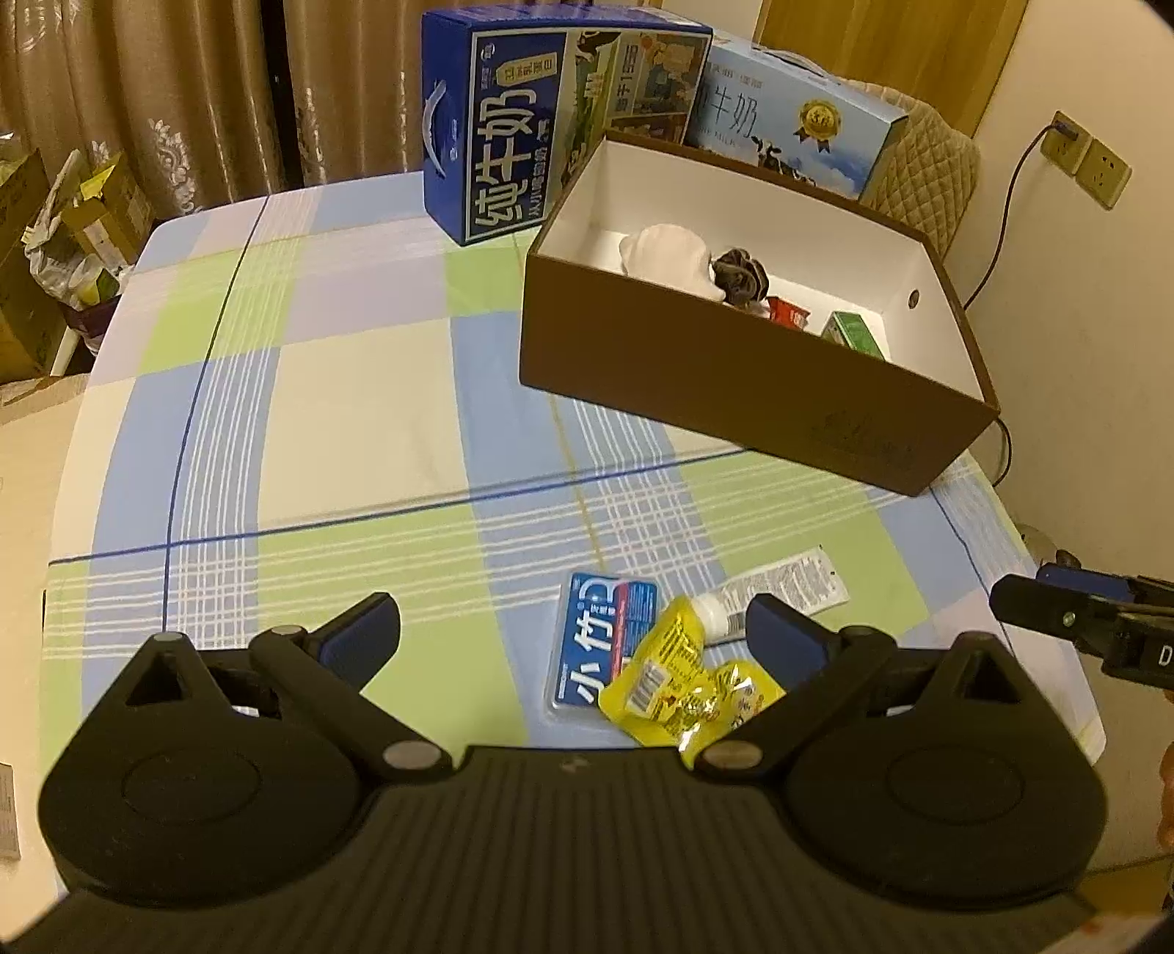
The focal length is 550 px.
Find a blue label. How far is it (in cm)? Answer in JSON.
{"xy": [609, 614], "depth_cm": 28.2}
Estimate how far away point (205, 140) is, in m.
1.06
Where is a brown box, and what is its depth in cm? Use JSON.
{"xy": [682, 359], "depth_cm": 34.3}
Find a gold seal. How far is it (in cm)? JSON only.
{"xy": [817, 117], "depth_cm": 44.9}
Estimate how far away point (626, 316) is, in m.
0.33
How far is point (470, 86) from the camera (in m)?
0.36
